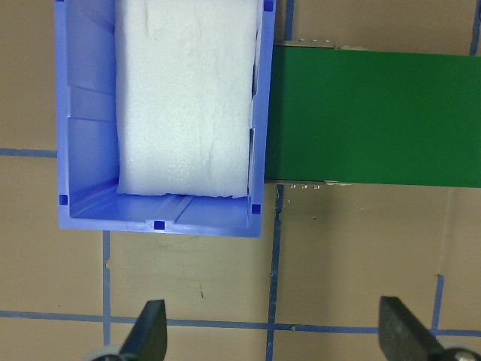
Q: How far is the green conveyor belt @ (358, 116) displaced vertically from the end effector's aim, in the end effector frame in mm?
A: up by 104 mm
Q: Side of the green conveyor belt @ (358, 116) with respect to the end effector: left or right?
A: right
Q: How deep is the green conveyor belt @ (358, 116) relative to the fingertips, in the gripper's pointing direction in mm?
A: approx. 250 mm
